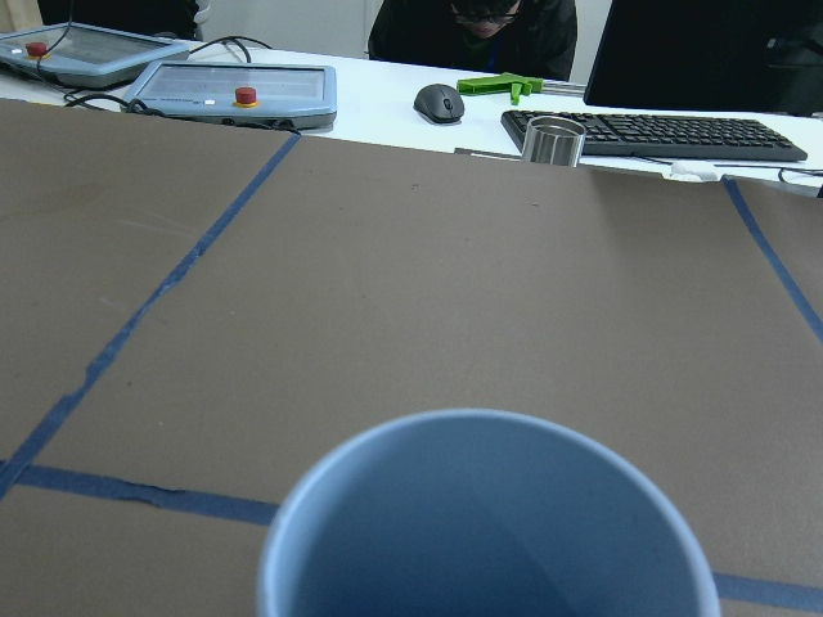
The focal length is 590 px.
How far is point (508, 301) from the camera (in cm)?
37.4
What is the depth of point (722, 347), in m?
0.352
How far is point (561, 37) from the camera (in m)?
1.334
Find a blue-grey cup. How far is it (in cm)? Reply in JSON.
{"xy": [479, 513], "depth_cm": 15.7}
